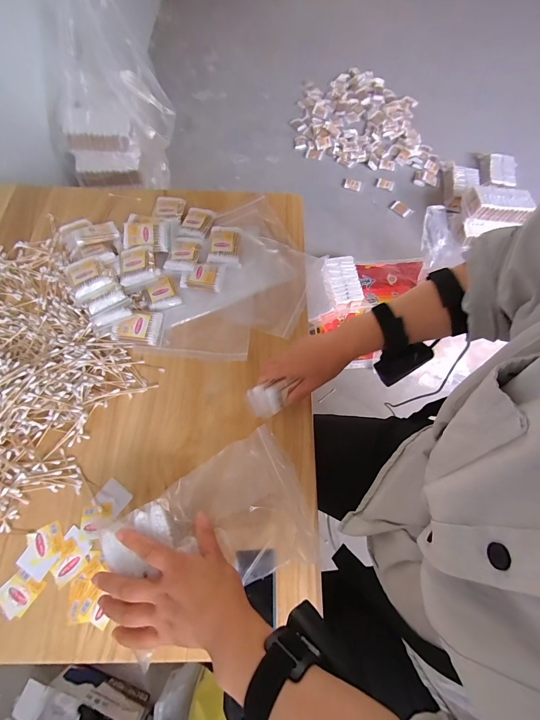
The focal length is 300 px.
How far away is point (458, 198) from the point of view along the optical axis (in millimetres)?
1371

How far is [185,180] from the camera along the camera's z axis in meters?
1.38

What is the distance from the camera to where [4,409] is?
1.386 feet

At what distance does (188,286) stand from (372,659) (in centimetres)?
60.0

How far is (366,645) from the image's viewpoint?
0.37 meters

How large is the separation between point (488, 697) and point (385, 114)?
2287 mm

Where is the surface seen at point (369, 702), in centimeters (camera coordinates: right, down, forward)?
(7.2, 24.8, 20.7)

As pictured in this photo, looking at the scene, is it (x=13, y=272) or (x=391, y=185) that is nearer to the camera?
(x=13, y=272)

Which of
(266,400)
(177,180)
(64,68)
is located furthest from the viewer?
(177,180)

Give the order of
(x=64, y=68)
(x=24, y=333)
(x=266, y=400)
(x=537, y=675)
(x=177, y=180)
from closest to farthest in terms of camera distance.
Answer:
(x=537, y=675), (x=266, y=400), (x=24, y=333), (x=64, y=68), (x=177, y=180)

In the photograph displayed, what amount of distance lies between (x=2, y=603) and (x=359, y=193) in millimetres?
1716

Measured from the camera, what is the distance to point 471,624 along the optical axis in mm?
160

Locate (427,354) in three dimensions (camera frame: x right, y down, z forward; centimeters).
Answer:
(20.4, -0.6, 37.6)

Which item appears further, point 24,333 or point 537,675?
point 24,333

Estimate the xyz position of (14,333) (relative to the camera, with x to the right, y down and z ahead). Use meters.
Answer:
(-0.421, -0.044, 0.504)

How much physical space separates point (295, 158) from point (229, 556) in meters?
1.74

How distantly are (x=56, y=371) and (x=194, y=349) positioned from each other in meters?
0.20

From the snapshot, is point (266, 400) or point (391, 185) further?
point (391, 185)

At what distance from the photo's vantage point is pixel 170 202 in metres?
0.62

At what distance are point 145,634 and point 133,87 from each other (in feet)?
4.91

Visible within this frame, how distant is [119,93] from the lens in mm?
1053

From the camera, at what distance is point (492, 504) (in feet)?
0.51

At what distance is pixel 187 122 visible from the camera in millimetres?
1658
